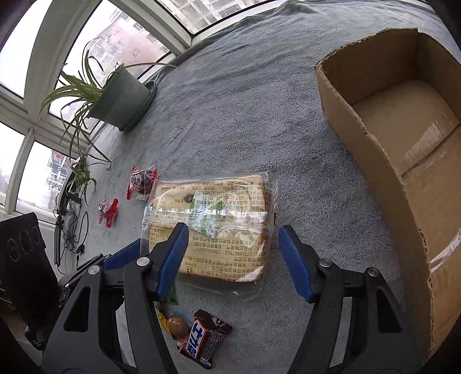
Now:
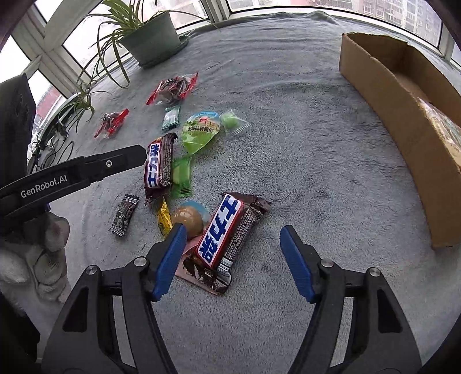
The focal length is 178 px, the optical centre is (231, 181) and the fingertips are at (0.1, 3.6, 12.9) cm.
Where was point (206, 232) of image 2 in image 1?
[191, 331]
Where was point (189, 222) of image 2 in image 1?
[178, 326]
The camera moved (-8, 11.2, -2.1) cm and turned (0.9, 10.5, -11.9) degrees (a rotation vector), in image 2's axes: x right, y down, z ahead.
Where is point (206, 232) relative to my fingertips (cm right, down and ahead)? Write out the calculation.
Match in image 1: (191, 331)
Lens distortion: too large to triangulate
Depth by eye: about 12.8 cm
Right of the camera: about -1.9 cm
Down from the camera: about 3.8 cm
From the fingertips = (right, down, depth) - fingertips = (-1.9, 3.8, 12.8) - (0.1, 3.6, 12.9) = (-2.0, 0.2, -0.1) cm
Is that point where the fingertips would close? yes
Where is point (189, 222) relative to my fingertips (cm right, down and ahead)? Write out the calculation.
Match in image 1: (178, 326)
Lens distortion: too large to triangulate
Depth by eye: about 14.1 cm
Right of the camera: about -3.4 cm
Down from the camera: about 3.4 cm
From the fingertips = (right, down, depth) - fingertips = (-3.4, 3.4, 14.1) - (0.1, 3.6, 12.9) = (-3.5, -0.2, 1.2) cm
Is that point where the fingertips would close? maybe
